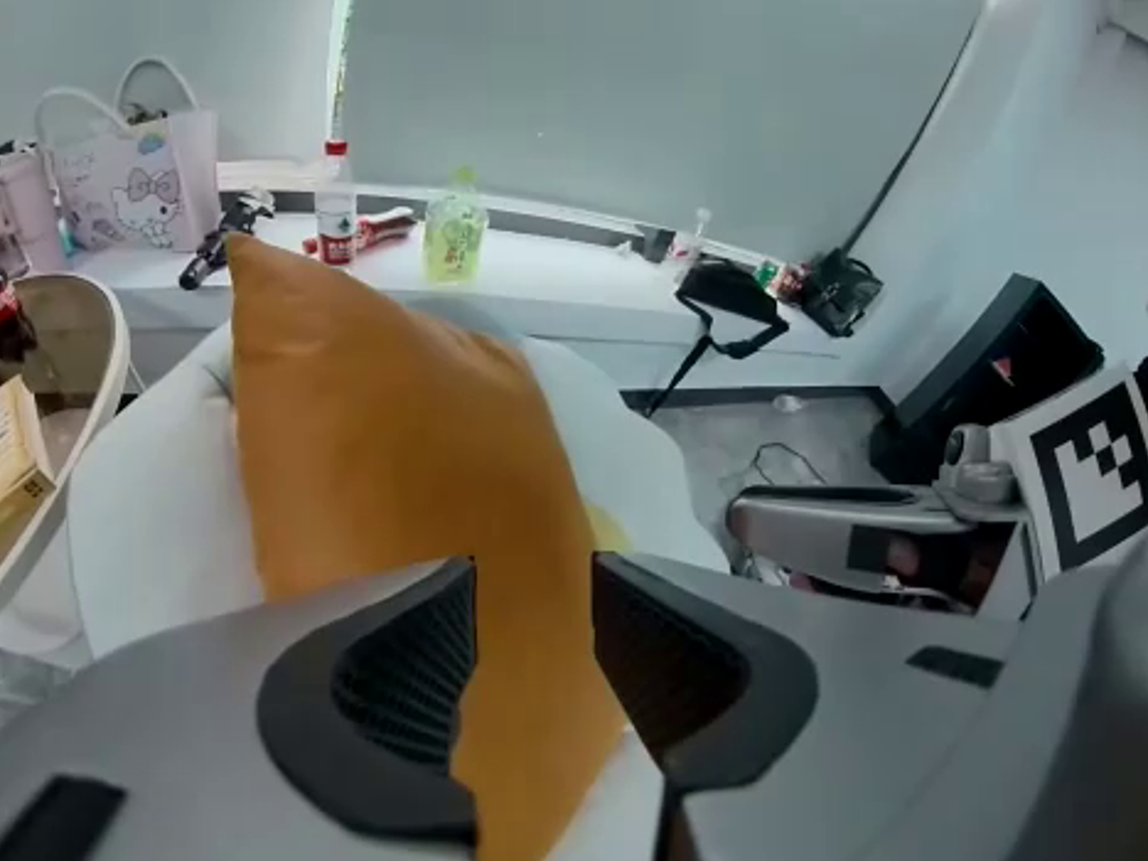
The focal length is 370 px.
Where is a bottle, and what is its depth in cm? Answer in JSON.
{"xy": [458, 215], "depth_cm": 57.0}
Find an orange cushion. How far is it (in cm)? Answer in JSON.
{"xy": [397, 439], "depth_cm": 23.0}
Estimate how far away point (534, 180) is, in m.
0.735
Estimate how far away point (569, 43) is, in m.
0.544
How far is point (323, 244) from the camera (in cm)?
52.8
